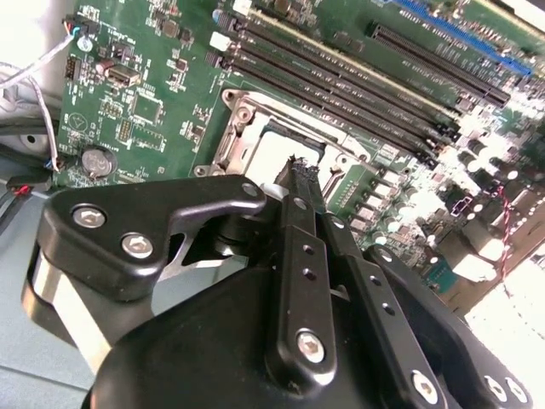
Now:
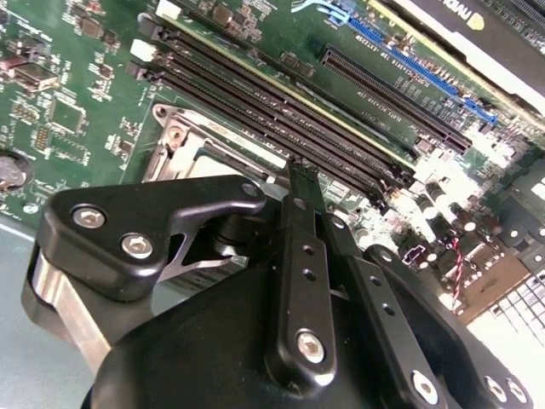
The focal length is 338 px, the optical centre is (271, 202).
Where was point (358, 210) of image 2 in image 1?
[407, 171]
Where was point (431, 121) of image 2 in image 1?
[471, 80]
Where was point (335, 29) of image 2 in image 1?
[381, 7]
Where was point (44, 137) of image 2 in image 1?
[127, 129]
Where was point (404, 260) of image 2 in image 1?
[453, 212]
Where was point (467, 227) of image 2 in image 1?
[510, 176]
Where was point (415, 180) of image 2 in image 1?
[460, 134]
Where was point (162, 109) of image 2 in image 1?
[230, 94]
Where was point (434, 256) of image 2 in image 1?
[480, 206]
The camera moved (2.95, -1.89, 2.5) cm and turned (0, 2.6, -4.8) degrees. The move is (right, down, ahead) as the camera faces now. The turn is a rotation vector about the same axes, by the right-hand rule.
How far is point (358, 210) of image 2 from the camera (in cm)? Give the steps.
Same point in image 1: (407, 171)
Lens distortion: small
With the camera's turn undone = (407, 171) rotated by (0, -2.6, 4.8) degrees = (392, 182)
Parallax in x = 392 - 358 = 34 px
Pixels from centre = 392 - 271 = 121 px
Depth = (focal length * move right - pixels from centre * move ahead) / parallax = (338 * 2.95 - 121 * 2.5) / 34 = (997.1 - 302.5) / 34 = 694.6 / 34 = 20.4 cm
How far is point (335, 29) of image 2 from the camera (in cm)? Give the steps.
Same point in image 1: (381, 7)
Lens distortion: small
With the camera's turn undone = (381, 7) rotated by (0, -2.6, 4.8) degrees = (380, 19)
Parallax in x = 380 - 335 = 45 px
Pixels from centre = 380 - 271 = 109 px
Depth = (focal length * move right - pixels from centre * move ahead) / parallax = (338 * 2.95 - 109 * 2.5) / 45 = (997.1 - 272.5) / 45 = 724.6 / 45 = 16.1 cm
